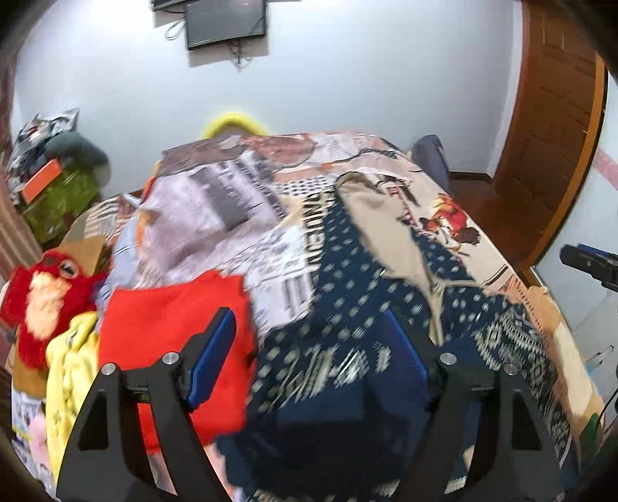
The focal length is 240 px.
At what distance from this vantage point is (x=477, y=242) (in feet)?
1.420

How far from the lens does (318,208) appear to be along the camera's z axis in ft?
1.561

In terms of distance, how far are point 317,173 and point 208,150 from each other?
27.0cm

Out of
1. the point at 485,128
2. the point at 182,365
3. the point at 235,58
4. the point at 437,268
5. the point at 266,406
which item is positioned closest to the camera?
the point at 182,365

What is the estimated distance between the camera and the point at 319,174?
0.545 meters

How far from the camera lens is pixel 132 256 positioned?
37.0cm

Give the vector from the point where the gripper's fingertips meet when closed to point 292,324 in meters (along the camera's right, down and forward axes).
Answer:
(-0.018, 0.047, 0.122)

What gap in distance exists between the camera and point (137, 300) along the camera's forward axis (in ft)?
0.888

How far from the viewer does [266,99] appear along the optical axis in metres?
1.069

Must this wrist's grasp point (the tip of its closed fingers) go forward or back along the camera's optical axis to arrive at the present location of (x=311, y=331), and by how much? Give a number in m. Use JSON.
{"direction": "forward", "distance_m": 0.112}

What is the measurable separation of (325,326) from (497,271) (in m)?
0.377

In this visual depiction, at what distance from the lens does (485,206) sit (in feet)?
4.707

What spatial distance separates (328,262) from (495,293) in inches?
10.97

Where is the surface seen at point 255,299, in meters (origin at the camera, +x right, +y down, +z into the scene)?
(-0.079, 0.074, 0.342)

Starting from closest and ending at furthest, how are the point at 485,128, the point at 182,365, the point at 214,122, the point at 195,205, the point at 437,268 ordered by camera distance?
1. the point at 182,365
2. the point at 437,268
3. the point at 195,205
4. the point at 214,122
5. the point at 485,128

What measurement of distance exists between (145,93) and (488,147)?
2.532 metres

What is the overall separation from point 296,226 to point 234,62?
105.5cm

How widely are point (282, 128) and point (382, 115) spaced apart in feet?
2.016

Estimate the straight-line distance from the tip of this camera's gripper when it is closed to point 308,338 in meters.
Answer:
0.125

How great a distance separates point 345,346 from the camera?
0.772 ft

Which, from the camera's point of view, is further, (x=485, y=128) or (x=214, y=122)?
(x=485, y=128)

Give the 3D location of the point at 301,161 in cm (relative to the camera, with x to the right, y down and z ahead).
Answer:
(-2.0, -22.4, 57.3)

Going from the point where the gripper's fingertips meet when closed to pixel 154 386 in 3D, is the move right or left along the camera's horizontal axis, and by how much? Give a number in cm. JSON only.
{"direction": "left", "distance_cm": 5.0}

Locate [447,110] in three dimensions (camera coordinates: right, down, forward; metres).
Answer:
(0.966, -0.969, 1.236)

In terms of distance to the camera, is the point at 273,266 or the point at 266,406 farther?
the point at 273,266

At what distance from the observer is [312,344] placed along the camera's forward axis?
0.235m

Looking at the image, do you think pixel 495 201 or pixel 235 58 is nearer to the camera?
pixel 235 58
